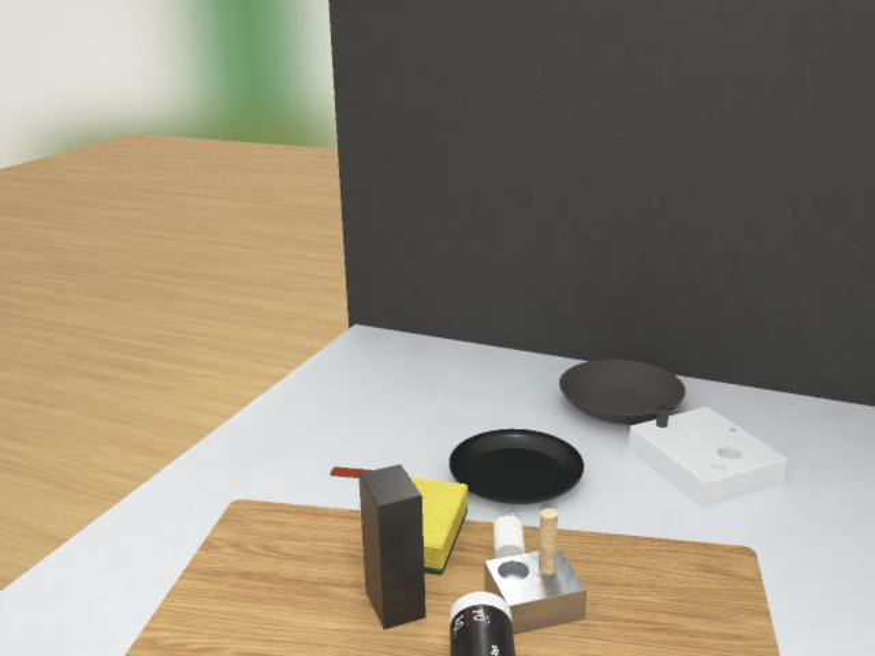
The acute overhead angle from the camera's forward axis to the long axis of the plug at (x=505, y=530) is 2 degrees.
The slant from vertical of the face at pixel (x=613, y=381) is 55 degrees.
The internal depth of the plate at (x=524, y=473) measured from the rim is 0.014 metres.
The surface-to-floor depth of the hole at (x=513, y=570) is 0.010 metres.
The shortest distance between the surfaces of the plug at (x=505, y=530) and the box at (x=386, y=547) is 0.082 metres.
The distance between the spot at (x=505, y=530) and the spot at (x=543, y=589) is 0.086 metres.
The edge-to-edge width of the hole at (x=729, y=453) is 0.025 metres.
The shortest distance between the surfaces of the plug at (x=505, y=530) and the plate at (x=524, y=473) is 0.033 metres.
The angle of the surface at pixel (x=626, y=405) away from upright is 90 degrees.
